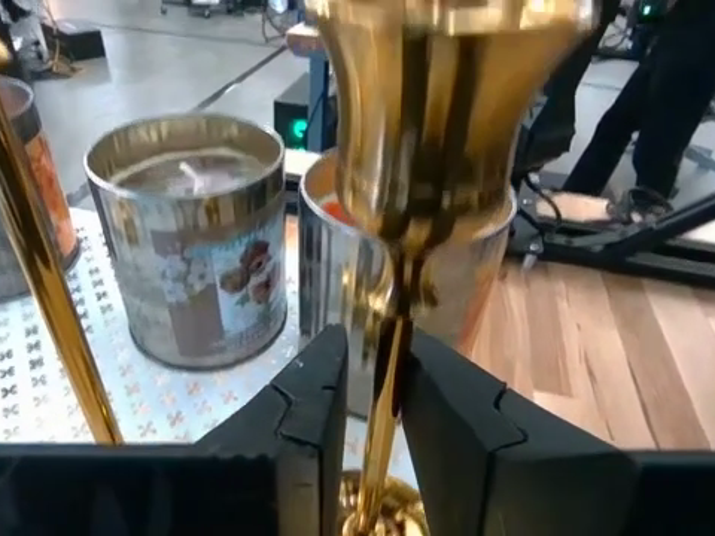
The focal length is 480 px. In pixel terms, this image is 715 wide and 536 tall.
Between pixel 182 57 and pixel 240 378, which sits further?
pixel 182 57

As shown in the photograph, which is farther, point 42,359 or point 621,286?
point 621,286

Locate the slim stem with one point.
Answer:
(402, 310)

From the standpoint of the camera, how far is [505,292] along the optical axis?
518 mm

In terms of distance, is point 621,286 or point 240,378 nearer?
point 240,378

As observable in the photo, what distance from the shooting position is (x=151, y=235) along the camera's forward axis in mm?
165

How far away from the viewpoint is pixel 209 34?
14.651 ft

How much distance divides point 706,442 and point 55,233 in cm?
47.8

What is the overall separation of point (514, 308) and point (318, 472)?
47.2cm

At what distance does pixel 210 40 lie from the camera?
14.206 feet

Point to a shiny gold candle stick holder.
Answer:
[437, 119]

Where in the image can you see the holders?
(49, 291)

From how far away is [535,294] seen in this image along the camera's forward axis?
0.519m

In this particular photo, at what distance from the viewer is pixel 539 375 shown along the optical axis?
16.80 inches

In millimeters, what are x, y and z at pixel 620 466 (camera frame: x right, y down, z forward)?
(20, 15, 37)

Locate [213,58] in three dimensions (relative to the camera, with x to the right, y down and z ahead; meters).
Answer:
(-1.195, -1.735, 3.935)

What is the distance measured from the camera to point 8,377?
199 millimetres

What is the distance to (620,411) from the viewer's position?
402 millimetres

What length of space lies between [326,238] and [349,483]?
0.279 ft

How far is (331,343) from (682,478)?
65 mm
